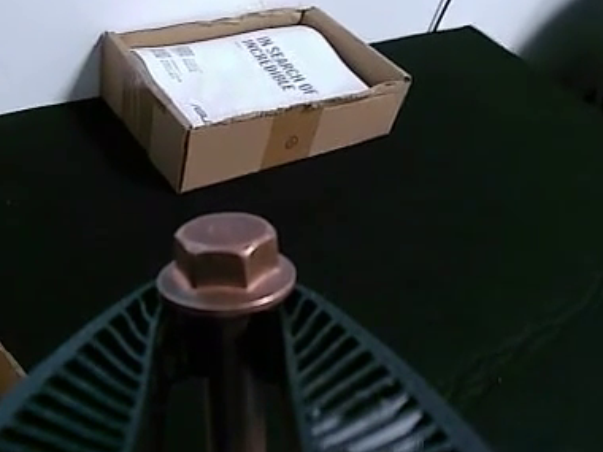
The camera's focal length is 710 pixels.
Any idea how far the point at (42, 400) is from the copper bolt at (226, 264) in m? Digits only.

0.033

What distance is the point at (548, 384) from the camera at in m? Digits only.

0.410

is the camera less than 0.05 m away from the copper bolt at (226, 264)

Nope

